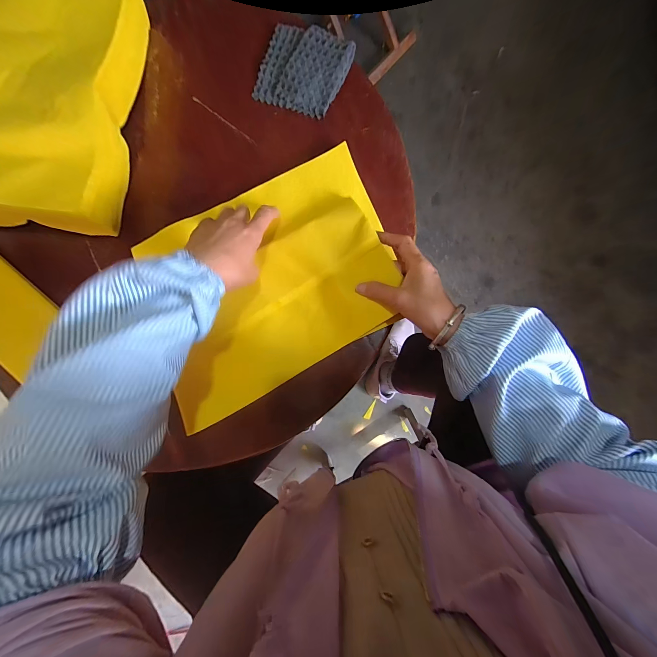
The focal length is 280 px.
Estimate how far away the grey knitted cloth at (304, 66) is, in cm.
42.4
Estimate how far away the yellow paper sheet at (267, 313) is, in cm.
39.2
